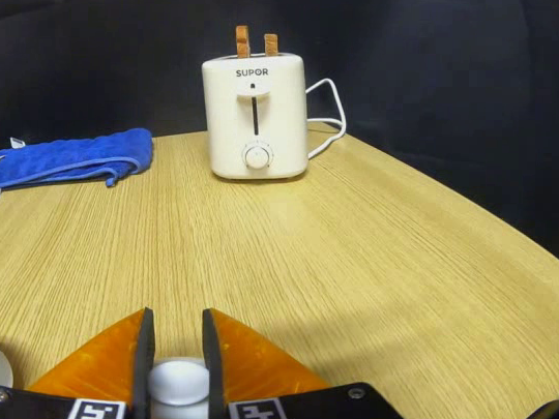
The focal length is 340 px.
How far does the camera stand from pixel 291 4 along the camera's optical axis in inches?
21.41

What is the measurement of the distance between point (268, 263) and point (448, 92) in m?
0.59

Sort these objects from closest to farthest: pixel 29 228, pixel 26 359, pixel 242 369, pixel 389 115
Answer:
1. pixel 242 369
2. pixel 26 359
3. pixel 29 228
4. pixel 389 115

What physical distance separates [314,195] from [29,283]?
33.1 centimetres

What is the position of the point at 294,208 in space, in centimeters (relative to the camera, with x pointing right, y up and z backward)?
(1.7, 0.1, -37.7)

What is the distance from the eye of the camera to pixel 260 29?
56.1 cm

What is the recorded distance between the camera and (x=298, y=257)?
29.4 cm

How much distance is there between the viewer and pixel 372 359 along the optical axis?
189mm

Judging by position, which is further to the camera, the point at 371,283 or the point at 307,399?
the point at 371,283

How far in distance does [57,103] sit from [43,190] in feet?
0.82

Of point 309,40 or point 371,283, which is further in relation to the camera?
point 309,40

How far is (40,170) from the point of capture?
1.382 feet

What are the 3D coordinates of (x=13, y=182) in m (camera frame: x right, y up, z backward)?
(-0.415, 0.038, -0.403)

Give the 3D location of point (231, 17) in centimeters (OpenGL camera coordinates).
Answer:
(-6.5, 40.8, -52.8)

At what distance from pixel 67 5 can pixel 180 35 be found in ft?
0.76

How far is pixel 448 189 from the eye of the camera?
1.314 ft

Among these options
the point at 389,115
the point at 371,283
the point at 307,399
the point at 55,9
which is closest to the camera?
the point at 307,399

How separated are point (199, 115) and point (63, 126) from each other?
11.35 inches

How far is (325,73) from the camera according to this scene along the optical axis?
2.170ft

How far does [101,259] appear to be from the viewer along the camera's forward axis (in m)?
0.28

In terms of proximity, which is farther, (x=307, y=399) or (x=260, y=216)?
(x=260, y=216)

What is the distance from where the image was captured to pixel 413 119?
68.2 centimetres

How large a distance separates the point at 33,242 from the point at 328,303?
305 millimetres
